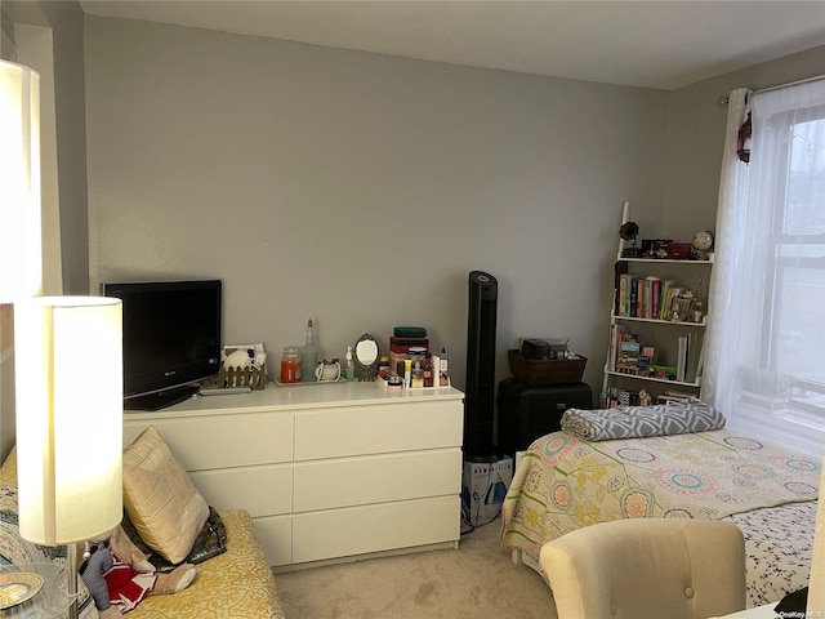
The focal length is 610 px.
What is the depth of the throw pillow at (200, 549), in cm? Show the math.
Opposite edges: (129, 539), (227, 531)
Actual size ≈ 35.8 cm
Size in the image = sqrt((227 - 129)^2 + (539 - 531)^2) = 98 px
Distance from the camera = focal length * actual size / size in the image = 610 * 35.8 / 98 = 222.8 cm
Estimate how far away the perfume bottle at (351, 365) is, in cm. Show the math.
Opposite edges: (348, 345), (351, 381)
Actual size ≈ 19.3 cm
Size in the image = sqrt((351 - 348)^2 + (381 - 345)^2) = 36 px
Distance from the camera = focal length * actual size / size in the image = 610 * 19.3 / 36 = 327.0 cm
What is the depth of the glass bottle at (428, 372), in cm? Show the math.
Opposite edges: (428, 352), (427, 387)
Actual size ≈ 18.3 cm
Size in the image = sqrt((428 - 427)^2 + (387 - 352)^2) = 35 px
Distance from the camera = focal length * actual size / size in the image = 610 * 18.3 / 35 = 318.9 cm
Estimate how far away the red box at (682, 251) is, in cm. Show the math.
Opposite edges: (668, 250), (692, 250)
Actual size ≈ 14.5 cm
Size in the image = 692 - 668 = 24 px
Distance from the camera = focal length * actual size / size in the image = 610 * 14.5 / 24 = 368.5 cm
